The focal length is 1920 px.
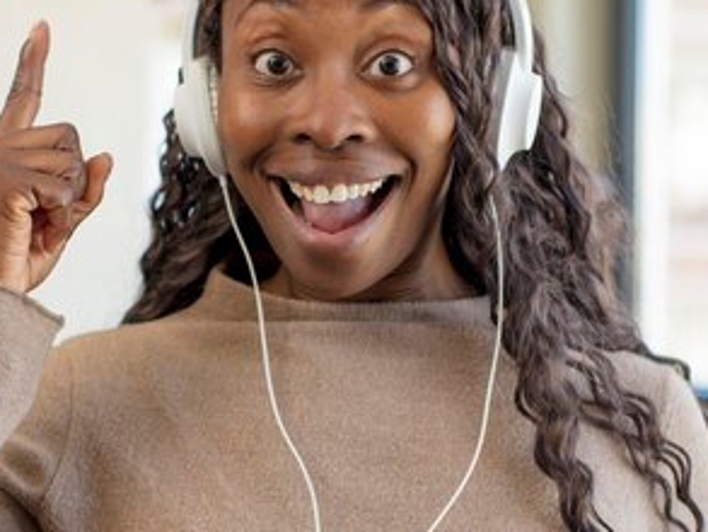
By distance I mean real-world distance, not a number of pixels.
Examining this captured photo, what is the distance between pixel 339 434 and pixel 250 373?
78mm

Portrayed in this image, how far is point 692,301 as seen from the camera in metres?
4.38

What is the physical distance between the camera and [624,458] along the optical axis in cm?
130

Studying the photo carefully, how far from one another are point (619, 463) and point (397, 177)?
247 mm

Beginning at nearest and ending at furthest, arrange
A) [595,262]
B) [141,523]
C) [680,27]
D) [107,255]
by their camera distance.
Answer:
[141,523] < [595,262] < [107,255] < [680,27]

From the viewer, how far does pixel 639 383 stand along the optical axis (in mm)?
1346

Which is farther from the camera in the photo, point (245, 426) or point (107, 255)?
point (107, 255)

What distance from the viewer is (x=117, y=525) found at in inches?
47.7

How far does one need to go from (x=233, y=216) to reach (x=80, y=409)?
16cm

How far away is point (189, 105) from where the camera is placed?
1278 mm

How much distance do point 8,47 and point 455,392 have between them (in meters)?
1.71

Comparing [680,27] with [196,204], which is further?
[680,27]

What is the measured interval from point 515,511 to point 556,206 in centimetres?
28

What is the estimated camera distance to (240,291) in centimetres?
134

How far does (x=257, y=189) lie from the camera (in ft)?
4.11

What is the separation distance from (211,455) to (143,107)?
5.93ft

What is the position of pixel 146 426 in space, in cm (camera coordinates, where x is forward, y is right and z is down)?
(126, -14, 11)

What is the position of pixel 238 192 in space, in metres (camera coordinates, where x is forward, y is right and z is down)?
(1.36, -0.08, -0.05)

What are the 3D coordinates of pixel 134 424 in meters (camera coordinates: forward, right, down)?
(1.26, -0.15, 0.10)

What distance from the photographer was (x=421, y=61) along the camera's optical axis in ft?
4.05

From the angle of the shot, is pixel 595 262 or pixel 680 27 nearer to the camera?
pixel 595 262

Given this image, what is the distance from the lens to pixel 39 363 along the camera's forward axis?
3.78ft

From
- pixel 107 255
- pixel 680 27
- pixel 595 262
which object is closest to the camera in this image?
pixel 595 262
